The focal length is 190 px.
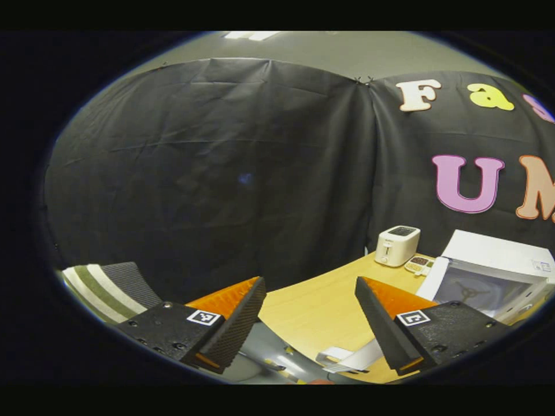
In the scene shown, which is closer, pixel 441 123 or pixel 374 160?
pixel 441 123

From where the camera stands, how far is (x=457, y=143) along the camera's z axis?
1.366 feet

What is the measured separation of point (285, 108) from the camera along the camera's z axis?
2.121ft

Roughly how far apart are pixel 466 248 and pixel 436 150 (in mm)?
528

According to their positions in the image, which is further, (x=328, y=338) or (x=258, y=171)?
(x=258, y=171)

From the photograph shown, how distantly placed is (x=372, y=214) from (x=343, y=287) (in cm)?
54.6

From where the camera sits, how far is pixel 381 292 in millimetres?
96

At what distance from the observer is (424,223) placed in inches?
24.71

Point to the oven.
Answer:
(496, 271)

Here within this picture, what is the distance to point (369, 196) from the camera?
2.858 feet

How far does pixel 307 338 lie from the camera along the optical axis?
1.044 ft

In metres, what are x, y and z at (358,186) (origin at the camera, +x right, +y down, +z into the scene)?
(0.393, -0.121, 0.837)

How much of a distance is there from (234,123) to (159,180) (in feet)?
1.160

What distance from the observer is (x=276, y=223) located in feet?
2.398

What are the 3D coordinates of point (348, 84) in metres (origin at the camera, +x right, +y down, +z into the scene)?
(0.328, -0.745, 0.700)

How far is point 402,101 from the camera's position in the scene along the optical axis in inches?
23.54

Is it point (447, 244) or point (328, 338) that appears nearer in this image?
point (328, 338)

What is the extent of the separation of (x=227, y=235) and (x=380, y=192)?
0.759 metres

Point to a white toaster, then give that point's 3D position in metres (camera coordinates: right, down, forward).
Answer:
(397, 245), at (0.436, 0.159, 0.561)
